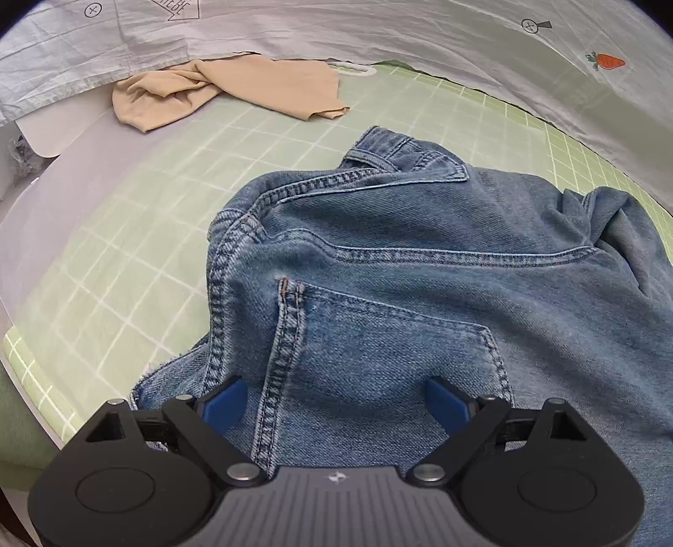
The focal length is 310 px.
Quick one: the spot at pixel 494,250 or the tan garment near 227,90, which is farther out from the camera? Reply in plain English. Between the tan garment near 227,90 and the spot at pixel 494,250, the greater distance from the camera belongs to the tan garment near 227,90.
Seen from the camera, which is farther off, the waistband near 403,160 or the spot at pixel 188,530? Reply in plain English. Between the waistband near 403,160 and the spot at pixel 188,530, the greater distance from the camera belongs to the waistband near 403,160.
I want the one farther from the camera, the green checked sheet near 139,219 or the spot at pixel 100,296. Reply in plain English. Checking the green checked sheet near 139,219 against the spot at pixel 100,296, the farther from the camera turns out to be the green checked sheet near 139,219.
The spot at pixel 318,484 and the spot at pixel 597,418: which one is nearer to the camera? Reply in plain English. Between the spot at pixel 318,484 and the spot at pixel 597,418, the one closer to the camera is the spot at pixel 318,484.
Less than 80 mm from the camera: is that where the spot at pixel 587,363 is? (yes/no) no
